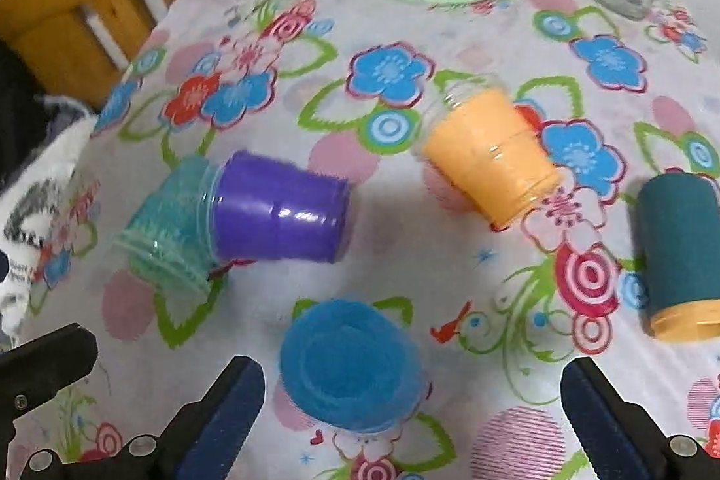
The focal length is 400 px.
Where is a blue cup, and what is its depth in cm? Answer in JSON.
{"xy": [348, 367], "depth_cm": 15.8}
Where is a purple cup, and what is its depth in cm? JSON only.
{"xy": [284, 213], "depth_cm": 21.1}
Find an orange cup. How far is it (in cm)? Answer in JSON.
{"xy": [490, 154], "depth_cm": 22.4}
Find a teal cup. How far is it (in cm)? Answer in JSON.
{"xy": [169, 230], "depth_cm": 20.3}
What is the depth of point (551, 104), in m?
0.31
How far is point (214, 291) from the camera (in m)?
0.25
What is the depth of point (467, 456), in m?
0.21
